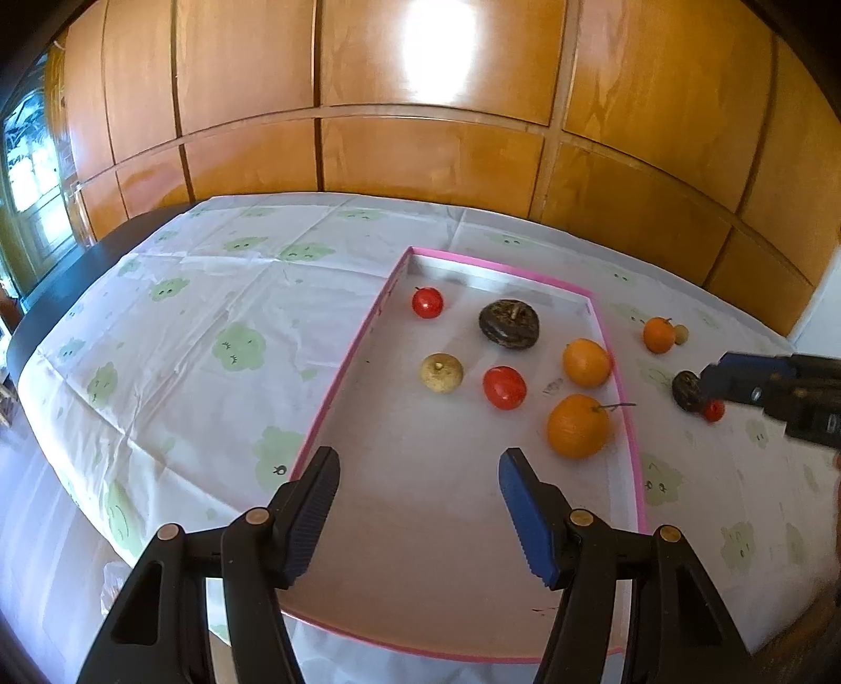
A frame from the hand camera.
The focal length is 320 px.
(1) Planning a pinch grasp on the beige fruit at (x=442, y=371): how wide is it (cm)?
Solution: 2.8 cm
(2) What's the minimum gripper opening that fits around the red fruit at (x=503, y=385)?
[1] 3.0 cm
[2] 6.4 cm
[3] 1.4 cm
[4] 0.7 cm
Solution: 1
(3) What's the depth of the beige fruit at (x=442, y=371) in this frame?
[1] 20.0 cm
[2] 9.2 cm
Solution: 1
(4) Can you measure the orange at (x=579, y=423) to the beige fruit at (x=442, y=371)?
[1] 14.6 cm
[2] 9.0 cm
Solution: 2
